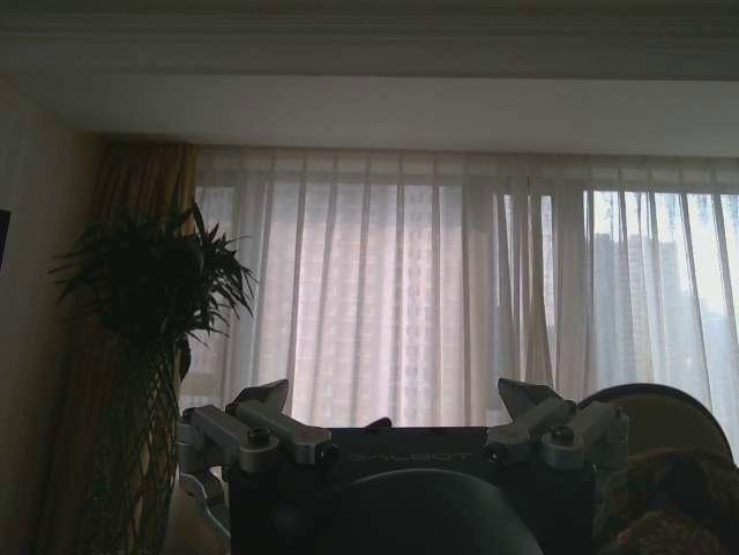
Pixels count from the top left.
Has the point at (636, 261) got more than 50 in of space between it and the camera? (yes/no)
Yes.
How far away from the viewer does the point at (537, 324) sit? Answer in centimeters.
Approximately 245.4 cm.
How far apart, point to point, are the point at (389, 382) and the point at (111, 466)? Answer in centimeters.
Approximately 131.4 cm.
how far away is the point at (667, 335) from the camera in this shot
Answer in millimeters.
Approximately 2444 mm.
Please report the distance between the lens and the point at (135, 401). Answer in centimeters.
Approximately 176.6 cm.
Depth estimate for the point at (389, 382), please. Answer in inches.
Approximately 96.0 in.
